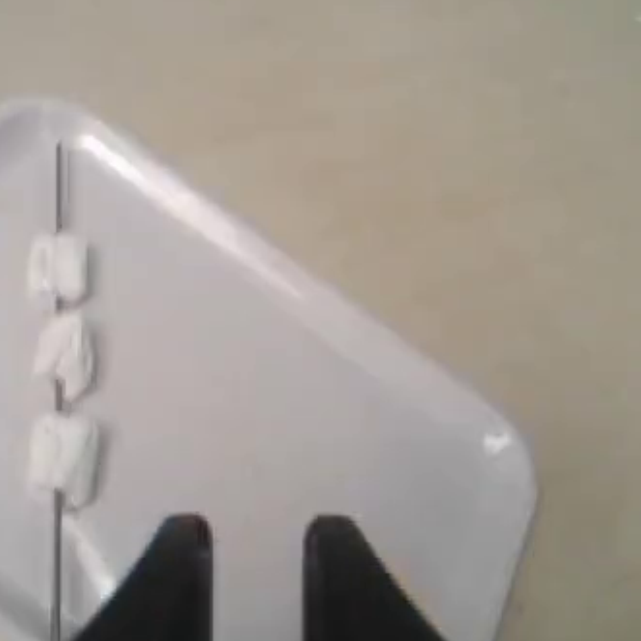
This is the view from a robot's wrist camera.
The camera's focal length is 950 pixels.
Question: Report the depth value at the skewer at 57,576. Use a full sentence.
Answer: The camera sees the skewer at 57,576 at a depth of 28.5 cm.

Question: Determine if the skewer at 57,576 is positioned left of the end effector.
Answer: Yes

